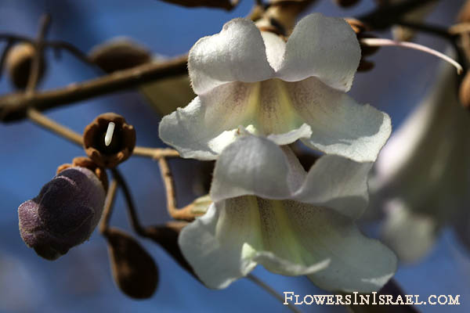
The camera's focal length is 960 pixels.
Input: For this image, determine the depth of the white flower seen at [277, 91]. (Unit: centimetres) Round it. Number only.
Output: 22
